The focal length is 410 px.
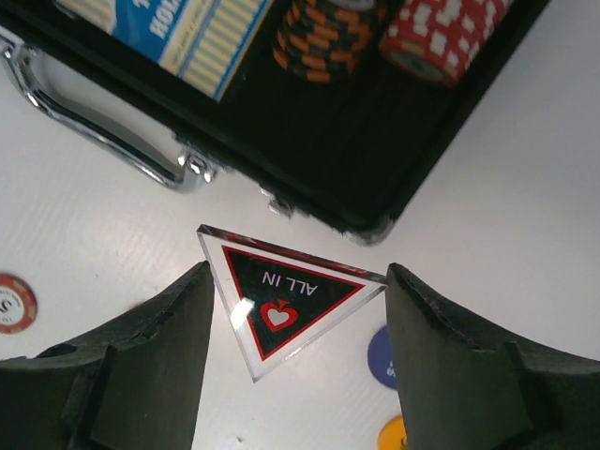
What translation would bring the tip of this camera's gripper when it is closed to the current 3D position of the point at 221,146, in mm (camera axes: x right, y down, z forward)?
(-37, -53, 40)

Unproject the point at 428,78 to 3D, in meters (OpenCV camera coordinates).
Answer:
(0.060, -0.068, 0.186)

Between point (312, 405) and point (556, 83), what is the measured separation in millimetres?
235

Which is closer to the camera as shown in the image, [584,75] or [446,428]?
[446,428]

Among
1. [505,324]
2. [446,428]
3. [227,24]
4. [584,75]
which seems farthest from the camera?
[505,324]

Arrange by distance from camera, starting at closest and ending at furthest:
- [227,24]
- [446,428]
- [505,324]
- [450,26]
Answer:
1. [446,428]
2. [450,26]
3. [227,24]
4. [505,324]

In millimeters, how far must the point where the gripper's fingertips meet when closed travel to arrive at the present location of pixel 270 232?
90

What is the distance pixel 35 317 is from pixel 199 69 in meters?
0.194

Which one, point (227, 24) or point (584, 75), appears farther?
point (584, 75)

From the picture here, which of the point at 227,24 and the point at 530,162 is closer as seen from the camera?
the point at 227,24

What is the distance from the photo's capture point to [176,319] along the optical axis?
0.098 metres

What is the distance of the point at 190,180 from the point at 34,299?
0.133 meters

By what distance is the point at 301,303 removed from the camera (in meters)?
0.150

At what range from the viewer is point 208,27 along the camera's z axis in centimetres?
18.4

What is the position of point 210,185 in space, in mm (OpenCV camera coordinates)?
(-51, -23, 232)

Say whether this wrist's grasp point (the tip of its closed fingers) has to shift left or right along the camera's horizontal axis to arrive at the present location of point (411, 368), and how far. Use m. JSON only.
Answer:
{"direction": "right", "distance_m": 0.030}

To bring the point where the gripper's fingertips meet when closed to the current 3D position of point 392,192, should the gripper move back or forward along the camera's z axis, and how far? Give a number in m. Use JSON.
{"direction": "forward", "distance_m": 0.046}

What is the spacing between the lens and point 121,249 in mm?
245

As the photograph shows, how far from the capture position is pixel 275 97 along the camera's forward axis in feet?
0.636

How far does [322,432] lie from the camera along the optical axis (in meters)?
0.268

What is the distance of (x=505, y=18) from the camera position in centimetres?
17.1

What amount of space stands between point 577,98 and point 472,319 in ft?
0.585

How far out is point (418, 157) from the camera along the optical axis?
7.53 inches

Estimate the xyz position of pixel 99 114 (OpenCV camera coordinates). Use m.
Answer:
(-0.112, -0.061, 0.226)

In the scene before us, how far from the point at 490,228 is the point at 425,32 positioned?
118 millimetres

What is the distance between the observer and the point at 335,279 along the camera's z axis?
14.7 centimetres

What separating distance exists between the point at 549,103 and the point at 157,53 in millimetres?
199
